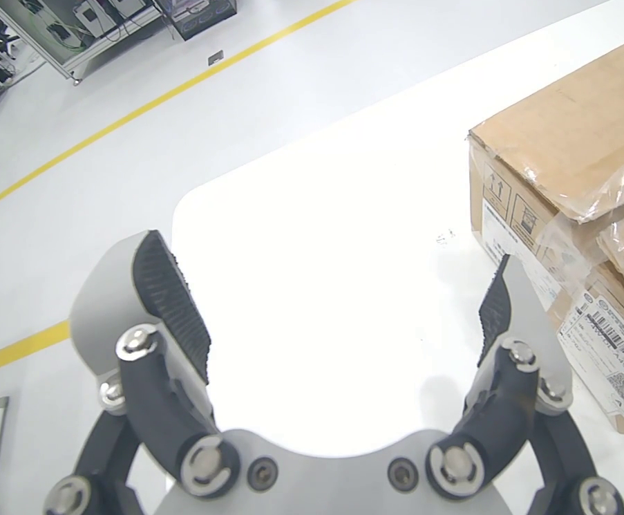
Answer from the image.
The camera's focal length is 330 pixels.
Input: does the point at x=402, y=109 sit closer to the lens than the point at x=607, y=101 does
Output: No
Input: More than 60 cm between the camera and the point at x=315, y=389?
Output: No
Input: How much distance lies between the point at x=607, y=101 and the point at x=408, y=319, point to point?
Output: 26.6 cm
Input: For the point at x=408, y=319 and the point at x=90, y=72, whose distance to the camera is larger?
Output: The point at x=90, y=72
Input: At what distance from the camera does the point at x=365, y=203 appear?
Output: 45.6 cm
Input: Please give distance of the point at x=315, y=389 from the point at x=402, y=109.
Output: 42.7 cm
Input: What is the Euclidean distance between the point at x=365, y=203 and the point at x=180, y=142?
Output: 171.5 cm
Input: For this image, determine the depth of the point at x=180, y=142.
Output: 185.5 cm
